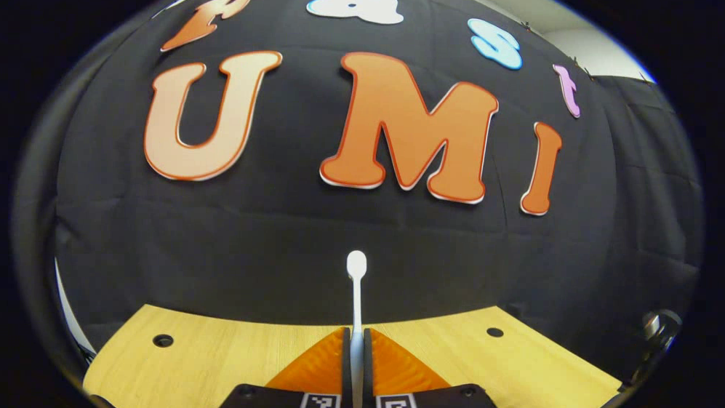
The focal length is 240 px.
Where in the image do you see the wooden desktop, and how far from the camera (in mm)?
(218, 358), 302 mm

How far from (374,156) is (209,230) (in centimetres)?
37.6

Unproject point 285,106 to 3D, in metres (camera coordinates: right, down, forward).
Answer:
(-0.147, -0.221, 0.402)

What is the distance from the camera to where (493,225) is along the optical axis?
54.1cm

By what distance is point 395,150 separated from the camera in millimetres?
457

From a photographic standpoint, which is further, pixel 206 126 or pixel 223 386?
pixel 206 126

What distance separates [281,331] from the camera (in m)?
0.456

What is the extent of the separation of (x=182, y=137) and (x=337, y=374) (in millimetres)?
517

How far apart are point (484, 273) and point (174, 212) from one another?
0.799 meters

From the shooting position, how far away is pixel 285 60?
385mm

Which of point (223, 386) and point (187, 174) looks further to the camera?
point (187, 174)

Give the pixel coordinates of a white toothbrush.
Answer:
(357,291)

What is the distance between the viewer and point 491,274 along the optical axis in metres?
0.580

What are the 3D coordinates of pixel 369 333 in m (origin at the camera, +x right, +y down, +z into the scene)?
(0.005, 0.092, 0.125)

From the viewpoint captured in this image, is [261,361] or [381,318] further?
[381,318]

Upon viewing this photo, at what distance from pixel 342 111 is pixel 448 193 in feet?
0.979

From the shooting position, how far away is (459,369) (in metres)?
0.353

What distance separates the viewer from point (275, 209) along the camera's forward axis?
0.427 m

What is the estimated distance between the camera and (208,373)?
0.247 m
